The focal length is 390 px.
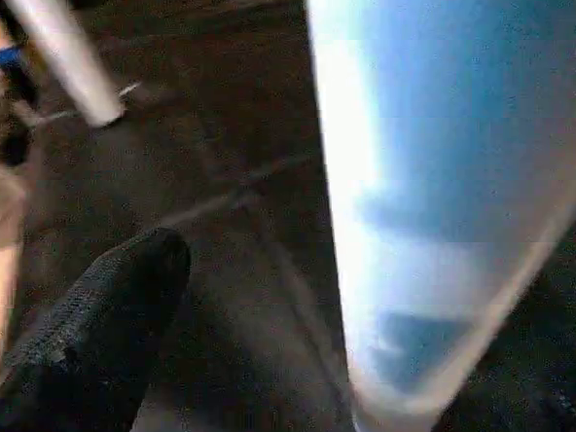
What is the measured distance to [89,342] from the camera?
0.06m

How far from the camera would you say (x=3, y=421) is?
0.05 m

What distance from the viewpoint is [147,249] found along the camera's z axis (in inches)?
3.27

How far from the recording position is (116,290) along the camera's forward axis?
0.227 ft

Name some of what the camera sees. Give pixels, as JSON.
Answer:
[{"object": "leg", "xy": [431, 202]}]

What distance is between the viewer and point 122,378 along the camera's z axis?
68 millimetres
